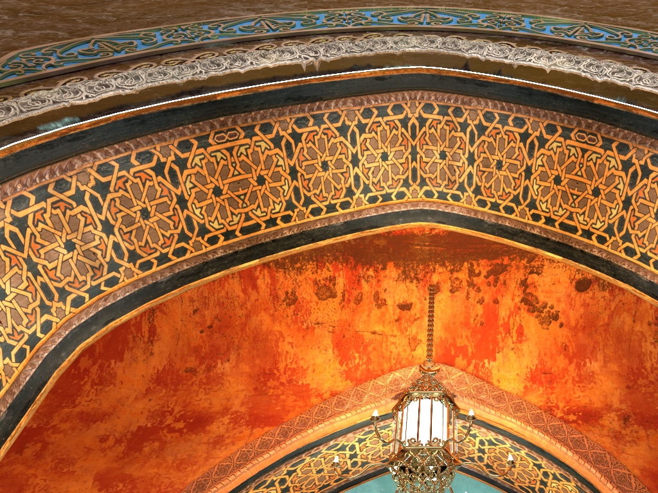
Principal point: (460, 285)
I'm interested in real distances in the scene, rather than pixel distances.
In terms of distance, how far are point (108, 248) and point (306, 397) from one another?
8.97 ft

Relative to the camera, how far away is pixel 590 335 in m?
5.57

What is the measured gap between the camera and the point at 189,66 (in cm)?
286

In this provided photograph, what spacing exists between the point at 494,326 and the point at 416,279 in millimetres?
926

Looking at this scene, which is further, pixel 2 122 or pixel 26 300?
pixel 26 300

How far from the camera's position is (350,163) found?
11.5 ft

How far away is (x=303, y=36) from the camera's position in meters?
3.61

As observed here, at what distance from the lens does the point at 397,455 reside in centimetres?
370

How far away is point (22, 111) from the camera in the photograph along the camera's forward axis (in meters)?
2.40

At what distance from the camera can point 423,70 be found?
3250 millimetres

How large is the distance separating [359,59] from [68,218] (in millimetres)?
1774

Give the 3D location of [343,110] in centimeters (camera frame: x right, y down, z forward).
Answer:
(-72, -104, 326)

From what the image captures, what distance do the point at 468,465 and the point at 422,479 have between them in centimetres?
204

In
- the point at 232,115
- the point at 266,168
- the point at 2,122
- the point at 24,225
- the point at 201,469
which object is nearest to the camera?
the point at 2,122

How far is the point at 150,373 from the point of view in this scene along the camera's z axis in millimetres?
5324

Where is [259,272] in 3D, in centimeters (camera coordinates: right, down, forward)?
(-196, -13, 531)

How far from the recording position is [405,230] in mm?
4852

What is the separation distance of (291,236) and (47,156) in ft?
4.52

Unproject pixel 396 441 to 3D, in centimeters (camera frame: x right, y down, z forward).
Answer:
(-44, 110, 386)

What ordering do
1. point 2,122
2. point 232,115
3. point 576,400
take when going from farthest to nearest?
point 576,400
point 232,115
point 2,122

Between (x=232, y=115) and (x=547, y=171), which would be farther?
(x=547, y=171)

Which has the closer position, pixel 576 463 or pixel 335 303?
pixel 576 463

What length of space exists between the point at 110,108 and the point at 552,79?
7.55 ft
